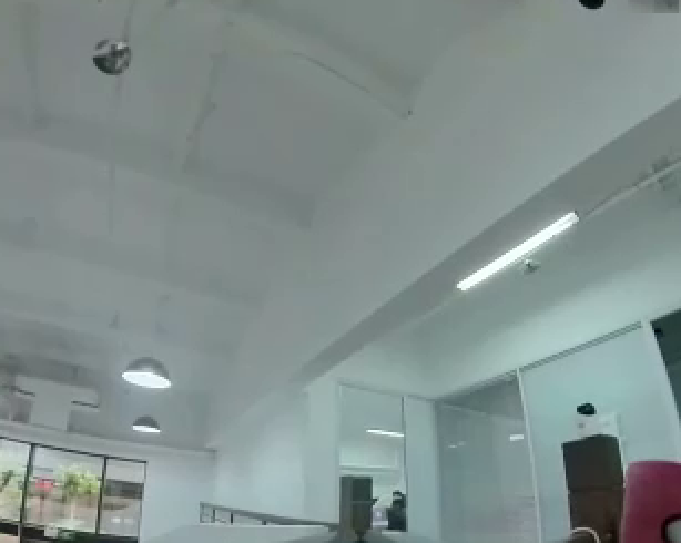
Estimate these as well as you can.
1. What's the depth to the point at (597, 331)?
approximately 88.0 in
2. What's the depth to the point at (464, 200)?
approximately 54.9 in
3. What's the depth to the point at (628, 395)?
approximately 72.2 in
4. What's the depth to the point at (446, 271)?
approximately 56.7 in
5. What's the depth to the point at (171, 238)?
approximately 125.1 in
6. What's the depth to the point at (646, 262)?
approximately 82.8 in
